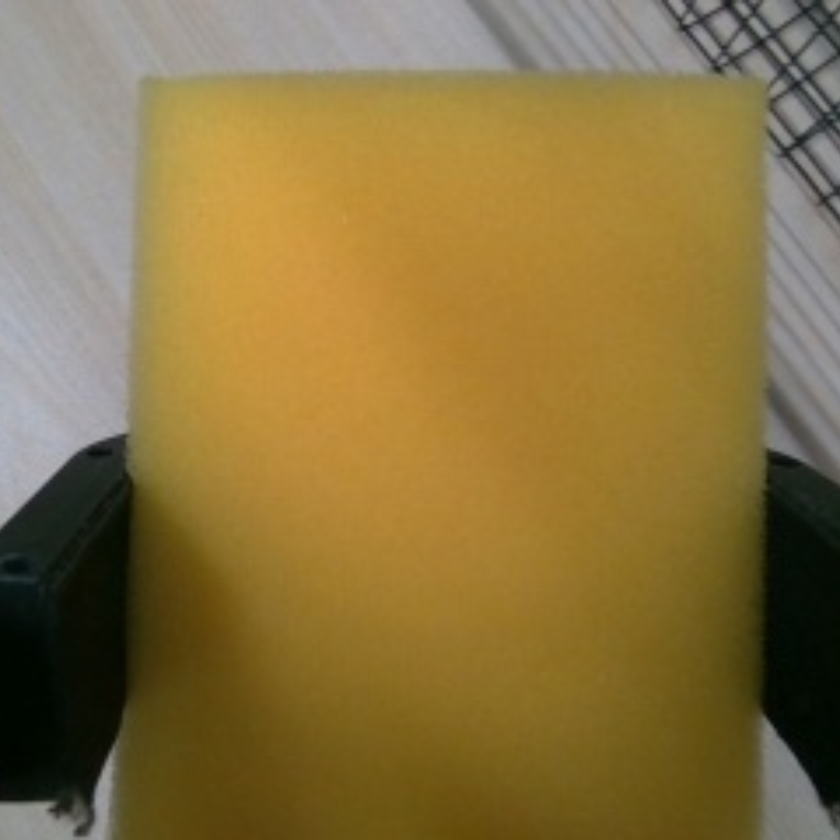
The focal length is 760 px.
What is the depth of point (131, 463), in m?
0.083
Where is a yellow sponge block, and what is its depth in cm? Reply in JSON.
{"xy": [449, 341], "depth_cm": 7.4}
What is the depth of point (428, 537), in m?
0.075
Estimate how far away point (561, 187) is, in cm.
7.3
